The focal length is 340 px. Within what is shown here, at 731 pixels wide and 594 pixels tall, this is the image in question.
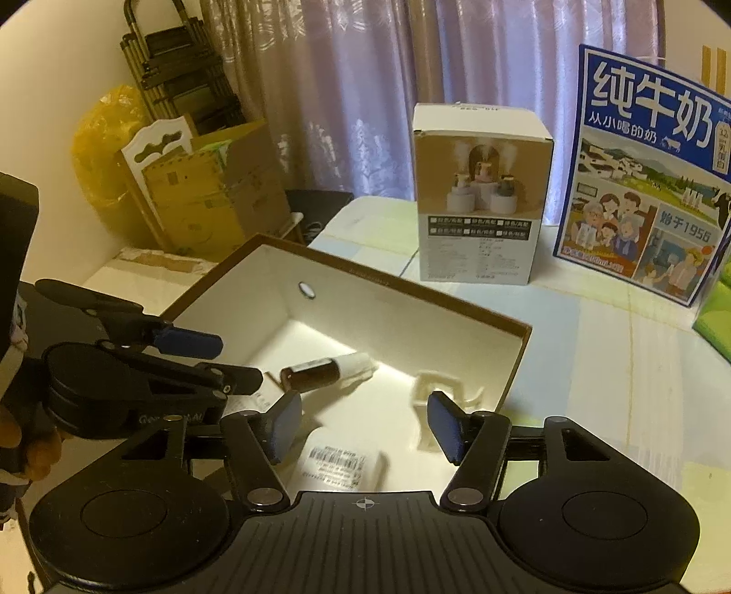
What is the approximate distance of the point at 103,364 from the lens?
0.369 feet

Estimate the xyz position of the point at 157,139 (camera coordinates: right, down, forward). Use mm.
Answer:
(-783, -660, 980)

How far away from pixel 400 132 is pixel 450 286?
1.119m

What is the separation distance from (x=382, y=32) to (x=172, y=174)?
2.970 ft

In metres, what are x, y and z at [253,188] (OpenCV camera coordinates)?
(-0.347, -0.391, 0.960)

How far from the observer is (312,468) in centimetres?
23.0

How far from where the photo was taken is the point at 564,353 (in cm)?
30.5

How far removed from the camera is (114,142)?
856mm

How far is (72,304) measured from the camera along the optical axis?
142mm

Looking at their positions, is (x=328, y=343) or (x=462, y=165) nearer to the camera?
(x=462, y=165)

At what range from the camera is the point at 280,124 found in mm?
1414

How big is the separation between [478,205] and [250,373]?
25.8 centimetres

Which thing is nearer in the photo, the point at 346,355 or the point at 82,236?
the point at 346,355

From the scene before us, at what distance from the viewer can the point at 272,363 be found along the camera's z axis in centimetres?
34.4

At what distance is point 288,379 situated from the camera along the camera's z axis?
0.880 feet

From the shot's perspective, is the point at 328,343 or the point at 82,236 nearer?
the point at 328,343

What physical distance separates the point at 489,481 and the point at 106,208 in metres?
1.482

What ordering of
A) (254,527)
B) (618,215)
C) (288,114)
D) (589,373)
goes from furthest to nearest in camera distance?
(288,114), (618,215), (589,373), (254,527)

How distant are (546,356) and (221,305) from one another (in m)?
0.316

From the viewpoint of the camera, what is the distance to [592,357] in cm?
29.6

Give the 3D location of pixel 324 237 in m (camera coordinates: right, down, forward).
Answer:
(-0.062, -0.115, 0.495)

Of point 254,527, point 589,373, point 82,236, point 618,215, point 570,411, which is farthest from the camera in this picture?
point 82,236

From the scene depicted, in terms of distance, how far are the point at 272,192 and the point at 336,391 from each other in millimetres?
925
